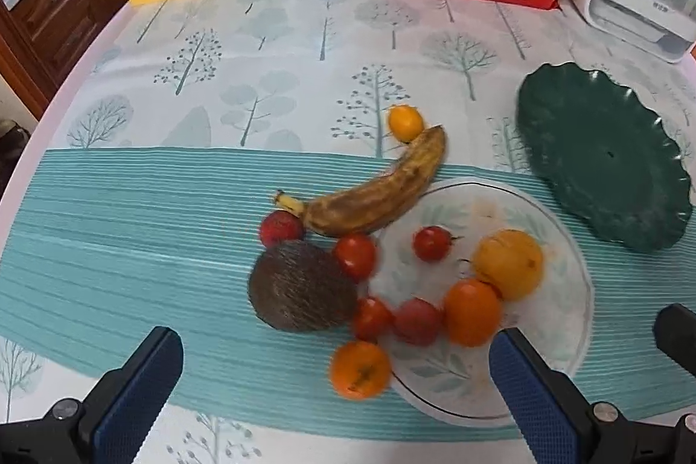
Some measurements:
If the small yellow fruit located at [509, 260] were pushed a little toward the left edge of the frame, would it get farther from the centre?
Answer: no
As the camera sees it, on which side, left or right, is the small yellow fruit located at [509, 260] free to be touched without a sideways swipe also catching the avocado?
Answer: right
